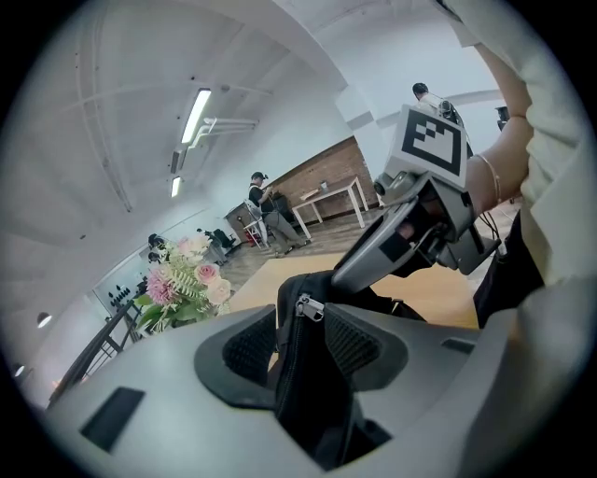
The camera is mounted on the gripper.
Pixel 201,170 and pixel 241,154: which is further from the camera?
pixel 201,170
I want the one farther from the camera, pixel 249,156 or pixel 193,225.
pixel 193,225
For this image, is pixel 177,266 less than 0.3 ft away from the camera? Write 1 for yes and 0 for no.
0
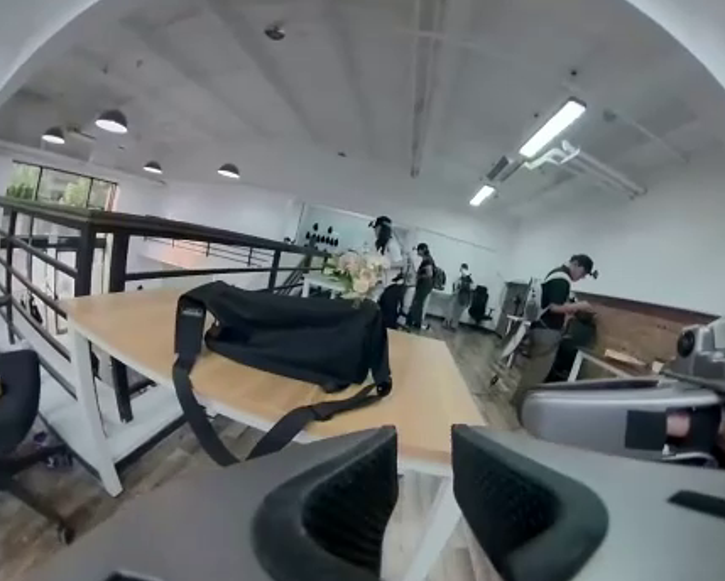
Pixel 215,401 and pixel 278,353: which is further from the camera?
pixel 278,353
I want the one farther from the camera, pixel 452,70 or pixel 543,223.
pixel 543,223
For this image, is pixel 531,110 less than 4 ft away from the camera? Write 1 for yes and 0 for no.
0
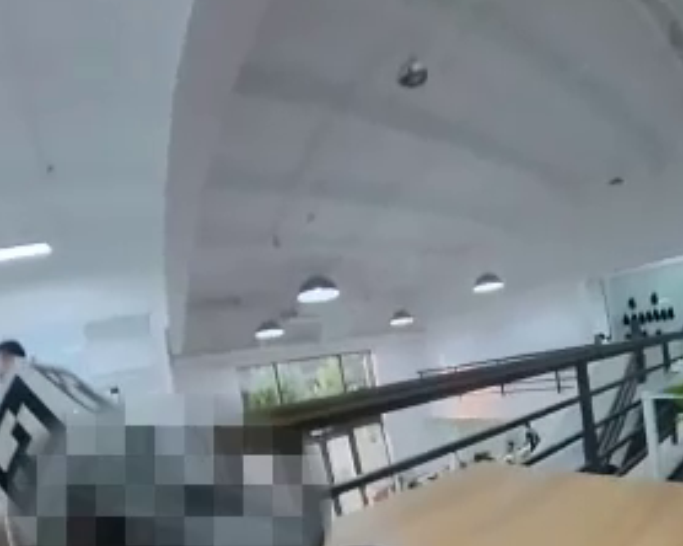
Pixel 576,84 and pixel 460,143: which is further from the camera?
pixel 460,143
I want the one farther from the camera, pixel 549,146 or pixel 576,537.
pixel 549,146
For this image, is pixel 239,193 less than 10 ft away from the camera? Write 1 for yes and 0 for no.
0
